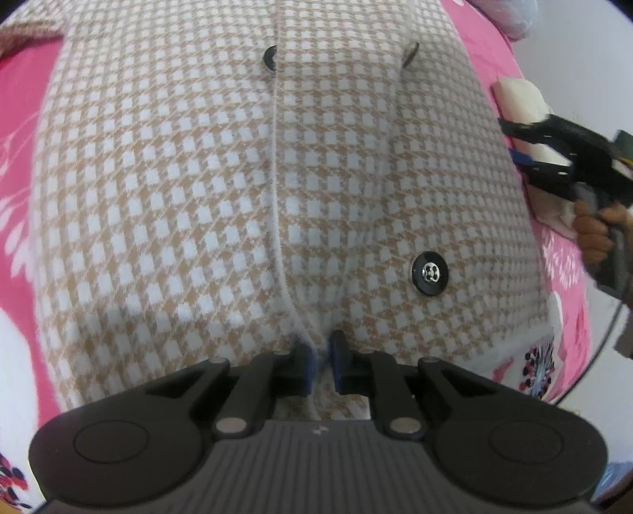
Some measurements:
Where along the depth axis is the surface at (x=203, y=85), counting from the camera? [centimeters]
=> 13.1 centimetres
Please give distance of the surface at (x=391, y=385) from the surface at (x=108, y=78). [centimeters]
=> 21.3 centimetres
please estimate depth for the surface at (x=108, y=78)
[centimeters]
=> 11.5 centimetres
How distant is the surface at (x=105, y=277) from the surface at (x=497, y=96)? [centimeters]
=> 48.4 centimetres
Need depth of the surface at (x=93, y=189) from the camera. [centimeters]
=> 11.4 centimetres
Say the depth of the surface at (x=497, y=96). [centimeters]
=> 31.4 centimetres
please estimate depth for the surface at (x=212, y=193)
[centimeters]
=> 13.8 centimetres
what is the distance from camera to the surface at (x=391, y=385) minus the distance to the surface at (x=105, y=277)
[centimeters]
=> -3.0 centimetres
